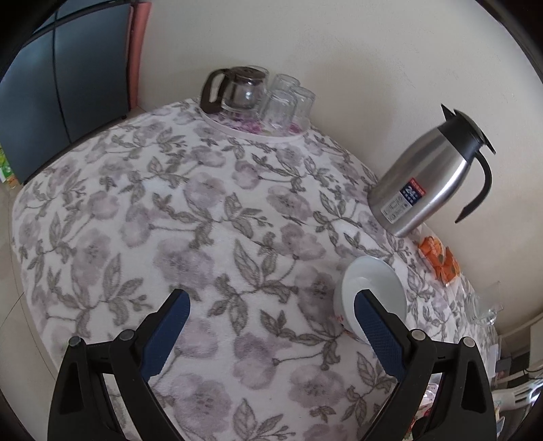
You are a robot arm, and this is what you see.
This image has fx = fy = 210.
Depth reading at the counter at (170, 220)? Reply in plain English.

The depth is 24.4 centimetres.

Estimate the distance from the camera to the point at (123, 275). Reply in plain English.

Close to 19.2 centimetres.

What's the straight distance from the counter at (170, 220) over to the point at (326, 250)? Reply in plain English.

21.6 centimetres

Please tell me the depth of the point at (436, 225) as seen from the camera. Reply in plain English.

The point at (436, 225) sits about 43.0 centimetres away.

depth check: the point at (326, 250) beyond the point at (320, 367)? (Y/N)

Y

